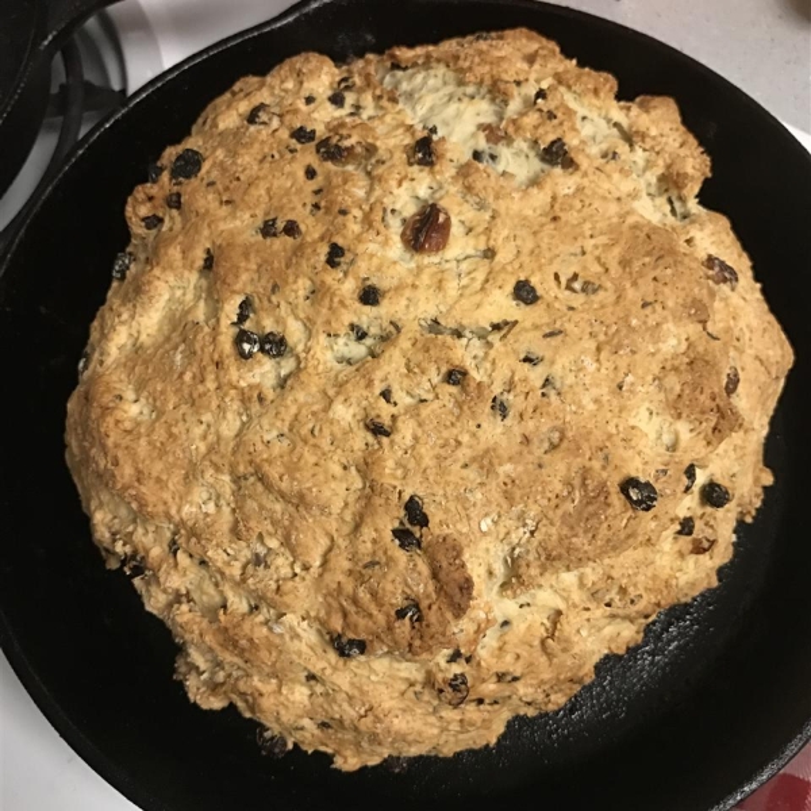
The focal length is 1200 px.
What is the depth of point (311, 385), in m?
0.36
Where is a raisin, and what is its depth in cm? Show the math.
Pixel: (427, 230)
Edge pixels: (410, 249), (446, 211)
Apparent size = √((446 − 410)² + (249 − 211)²) = 52 px
Real size ≈ 1.6 cm
Distance = focal length × real size ÷ apparent size = 1200 × 1.6 ÷ 52 = 36.9 cm
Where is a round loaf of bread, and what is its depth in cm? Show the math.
Pixel: (425, 394)
Edge pixels: (214, 707), (614, 80)
Apparent size = √((614 − 214)² + (707 − 80)²) = 744 px
Real size ≈ 22.6 cm
Distance = focal length × real size ÷ apparent size = 1200 × 22.6 ÷ 744 = 36.5 cm
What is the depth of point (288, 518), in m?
0.35
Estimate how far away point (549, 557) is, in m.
0.35
